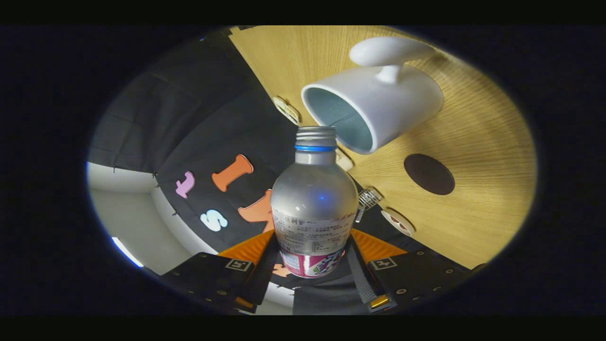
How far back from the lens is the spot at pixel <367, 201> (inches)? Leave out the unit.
22.8

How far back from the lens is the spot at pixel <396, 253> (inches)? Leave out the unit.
3.4

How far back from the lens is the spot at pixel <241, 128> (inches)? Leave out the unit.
30.3

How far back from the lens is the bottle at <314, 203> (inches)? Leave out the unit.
3.6

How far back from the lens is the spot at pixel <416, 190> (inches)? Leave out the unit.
11.2

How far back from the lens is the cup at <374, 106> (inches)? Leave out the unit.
3.3

